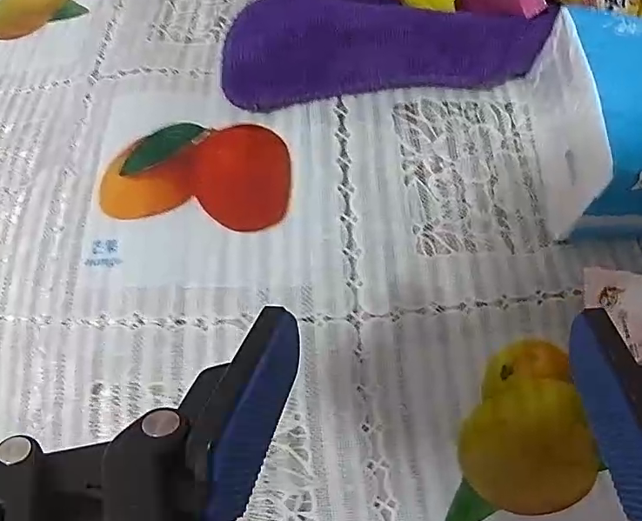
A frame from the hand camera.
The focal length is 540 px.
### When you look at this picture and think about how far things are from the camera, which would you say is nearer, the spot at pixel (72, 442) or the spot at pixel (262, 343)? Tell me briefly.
The spot at pixel (262, 343) is closer.

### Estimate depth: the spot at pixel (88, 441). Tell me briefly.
Depth: 17.2 cm.

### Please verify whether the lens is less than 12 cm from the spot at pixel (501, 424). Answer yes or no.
no

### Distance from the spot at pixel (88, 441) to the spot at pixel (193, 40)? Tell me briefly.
My estimate is 19.0 cm.

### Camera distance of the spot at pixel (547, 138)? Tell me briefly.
20.7 cm.

